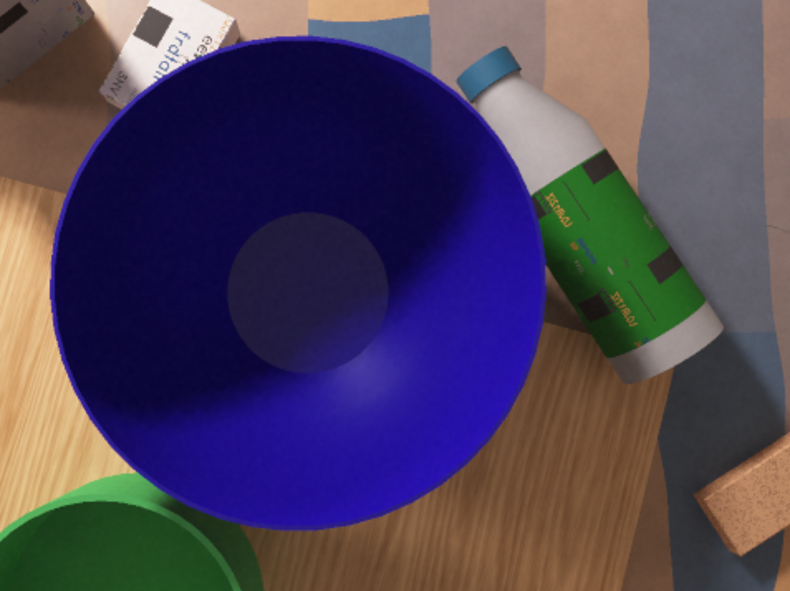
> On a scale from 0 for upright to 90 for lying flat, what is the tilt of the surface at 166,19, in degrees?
90
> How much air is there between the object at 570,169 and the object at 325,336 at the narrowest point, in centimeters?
2.3
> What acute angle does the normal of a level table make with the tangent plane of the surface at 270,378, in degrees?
54
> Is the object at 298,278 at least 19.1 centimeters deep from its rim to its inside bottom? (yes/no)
no
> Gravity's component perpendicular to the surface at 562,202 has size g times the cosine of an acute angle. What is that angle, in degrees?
25
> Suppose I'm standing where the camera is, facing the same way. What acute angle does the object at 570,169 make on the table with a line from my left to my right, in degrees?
57
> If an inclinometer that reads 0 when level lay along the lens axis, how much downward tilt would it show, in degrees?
86
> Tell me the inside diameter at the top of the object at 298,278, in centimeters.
19.5
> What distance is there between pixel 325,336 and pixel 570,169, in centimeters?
14.7
